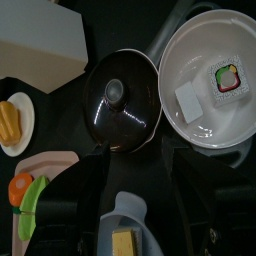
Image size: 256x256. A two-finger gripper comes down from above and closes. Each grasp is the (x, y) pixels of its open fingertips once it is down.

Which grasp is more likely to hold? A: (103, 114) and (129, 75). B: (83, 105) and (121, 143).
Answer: A

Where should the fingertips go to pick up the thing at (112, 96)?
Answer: [[102, 113], [134, 80]]

